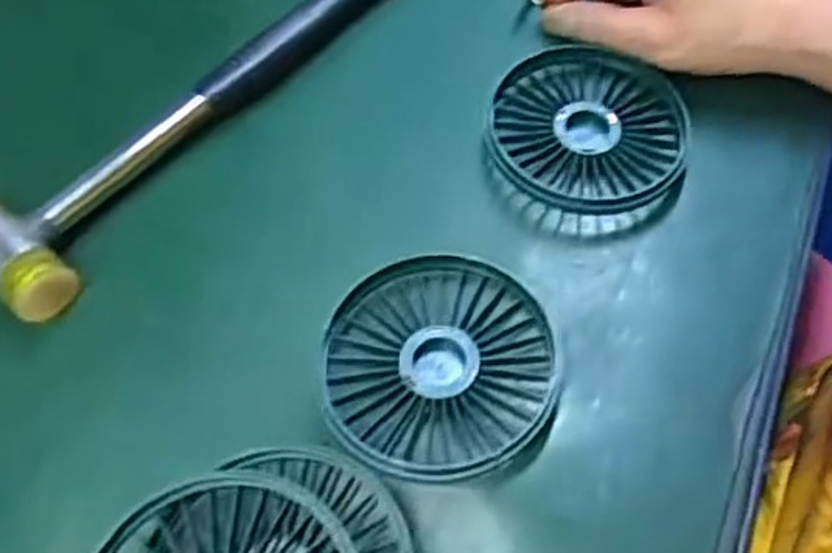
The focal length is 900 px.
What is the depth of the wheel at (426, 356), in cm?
33.6
